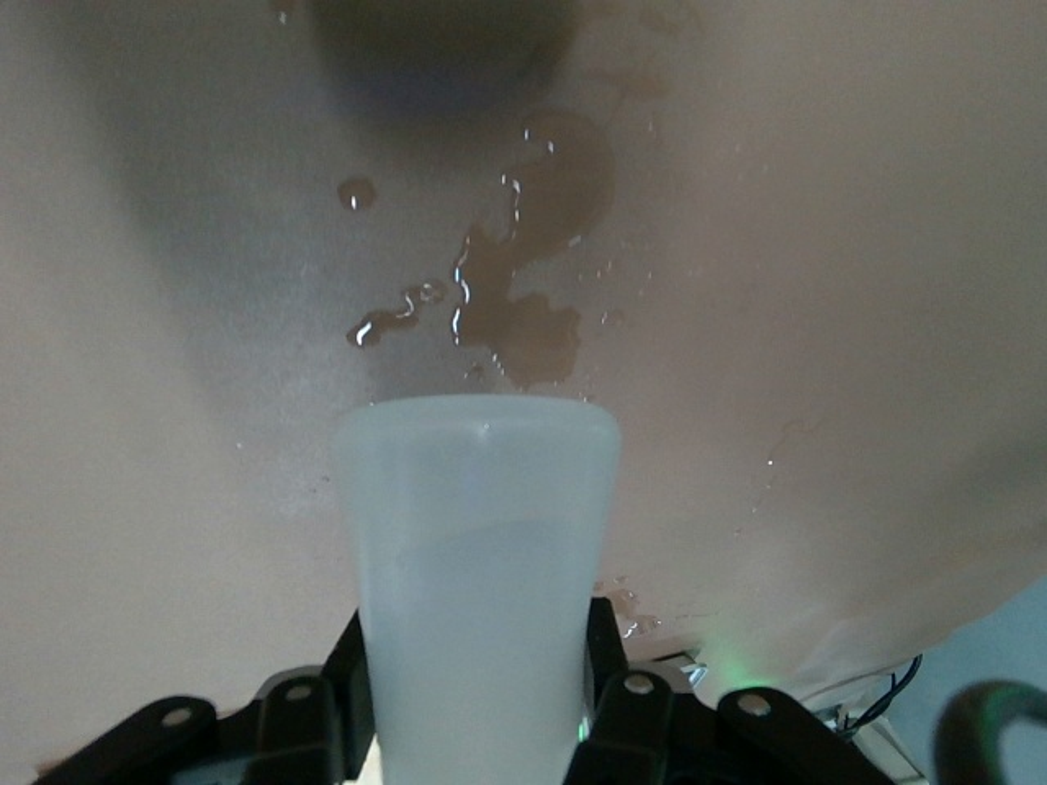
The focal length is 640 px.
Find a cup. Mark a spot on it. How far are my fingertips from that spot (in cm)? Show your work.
Where the fingertips would meet: pixel (485, 625), depth ≈ 16.4 cm
Cup: pixel (475, 494), depth ≈ 12.9 cm
Forward = object depth - fingertip depth = 12.9 - 16.4 = -3.5 cm
Right of the fingertips ≈ 0.0 cm
Down from the fingertips ≈ -3.9 cm
Straight-line distance = √(forward² + right² + down²) = √((-3.5)² + 0.0² + (-3.9)²) = 5.2 cm
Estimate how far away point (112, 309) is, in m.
0.201
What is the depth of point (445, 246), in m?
0.219
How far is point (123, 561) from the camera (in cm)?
29.1
